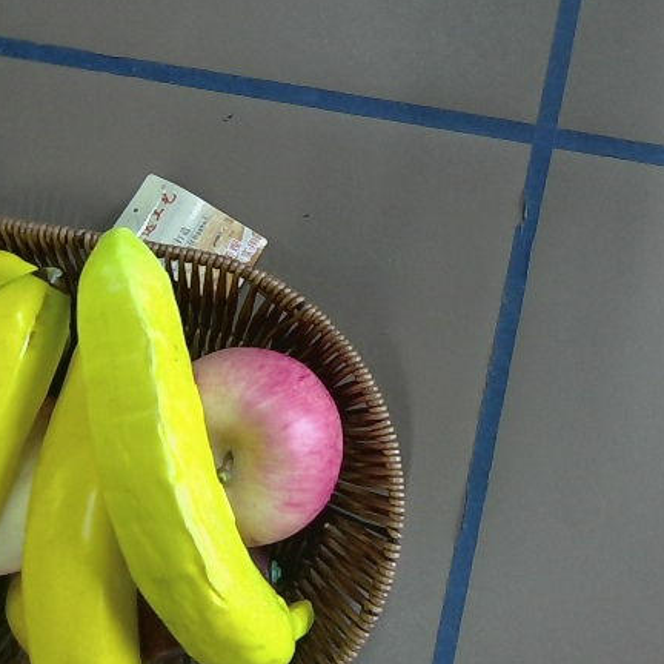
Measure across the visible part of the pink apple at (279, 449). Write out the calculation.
Real size ≈ 7.5 cm
Edge pixels: (254, 347), (299, 528)
Apparent size = sqrt((299 - 254)^2 + (528 - 347)^2) = 187 px
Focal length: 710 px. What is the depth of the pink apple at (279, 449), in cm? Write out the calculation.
Distance from the camera = focal length * real size / apparent size = 710 * 7.5 / 187 = 28.5 cm
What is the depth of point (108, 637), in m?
0.26
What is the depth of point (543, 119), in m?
0.35
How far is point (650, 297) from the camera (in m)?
0.34
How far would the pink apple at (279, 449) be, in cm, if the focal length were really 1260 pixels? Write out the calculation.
Distance from the camera = focal length * real size / apparent size = 1260 * 7.5 / 187 = 50.5 cm
